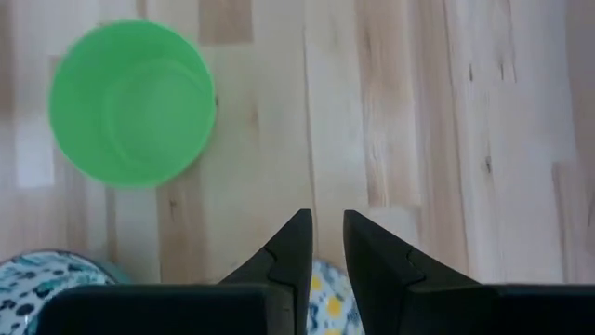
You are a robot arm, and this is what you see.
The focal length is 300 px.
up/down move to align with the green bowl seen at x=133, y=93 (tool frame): 28 mm up
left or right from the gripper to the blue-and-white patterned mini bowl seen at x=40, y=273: Left
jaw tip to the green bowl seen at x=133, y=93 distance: 220 mm
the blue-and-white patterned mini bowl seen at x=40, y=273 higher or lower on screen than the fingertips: Lower
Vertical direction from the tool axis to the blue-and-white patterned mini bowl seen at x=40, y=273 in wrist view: Down
